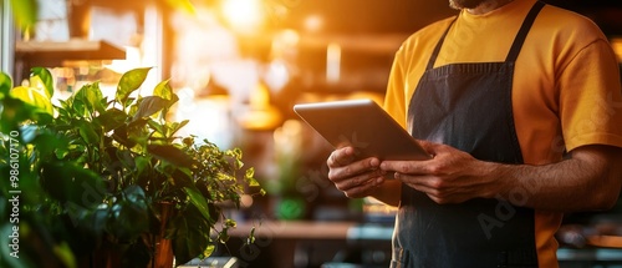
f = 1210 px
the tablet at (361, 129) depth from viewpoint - 186.2 centimeters
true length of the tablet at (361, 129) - 22.0 centimeters
